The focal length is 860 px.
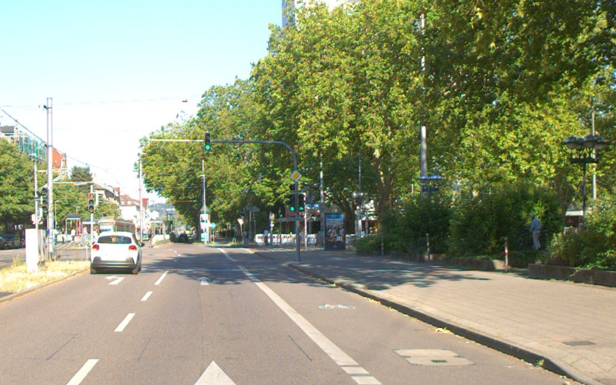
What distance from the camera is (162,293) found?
2278cm

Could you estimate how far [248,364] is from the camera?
10.6 meters

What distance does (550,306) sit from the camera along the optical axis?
1657 centimetres

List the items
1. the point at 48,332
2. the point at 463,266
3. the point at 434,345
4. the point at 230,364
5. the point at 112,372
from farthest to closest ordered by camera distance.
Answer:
the point at 463,266
the point at 48,332
the point at 434,345
the point at 230,364
the point at 112,372

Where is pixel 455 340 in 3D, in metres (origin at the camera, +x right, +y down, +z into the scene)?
(2.31, 2.22, 13.62)

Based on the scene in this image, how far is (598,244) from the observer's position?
21.1 metres

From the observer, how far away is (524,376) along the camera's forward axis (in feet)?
32.6

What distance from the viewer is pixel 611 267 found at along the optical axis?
20906 mm

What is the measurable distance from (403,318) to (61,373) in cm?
866

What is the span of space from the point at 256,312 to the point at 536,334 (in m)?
6.52

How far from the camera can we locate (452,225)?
3047cm

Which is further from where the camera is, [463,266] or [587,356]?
[463,266]

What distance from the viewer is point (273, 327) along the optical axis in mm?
14855

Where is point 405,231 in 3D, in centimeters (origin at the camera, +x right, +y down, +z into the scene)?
(417, 161, 3720)

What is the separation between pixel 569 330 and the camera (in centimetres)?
1319

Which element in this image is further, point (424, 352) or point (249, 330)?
point (249, 330)

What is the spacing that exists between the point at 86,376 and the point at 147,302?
405 inches

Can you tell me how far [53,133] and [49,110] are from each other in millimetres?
1084

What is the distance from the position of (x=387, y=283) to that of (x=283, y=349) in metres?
13.8

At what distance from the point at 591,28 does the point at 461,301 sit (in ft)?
46.3

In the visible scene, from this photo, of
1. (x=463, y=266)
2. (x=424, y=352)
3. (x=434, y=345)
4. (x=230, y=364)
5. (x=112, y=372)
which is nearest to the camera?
(x=112, y=372)

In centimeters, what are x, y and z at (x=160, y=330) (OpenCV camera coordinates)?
(-244, 217, 1409)

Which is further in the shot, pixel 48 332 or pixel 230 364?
pixel 48 332
